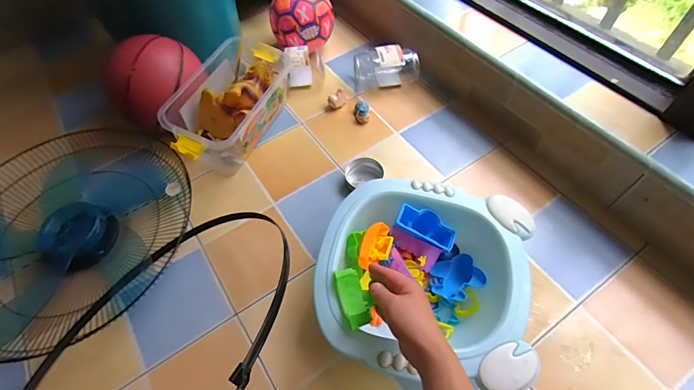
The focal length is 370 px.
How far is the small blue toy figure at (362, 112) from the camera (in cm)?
82.3
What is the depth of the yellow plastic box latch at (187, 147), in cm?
67.0
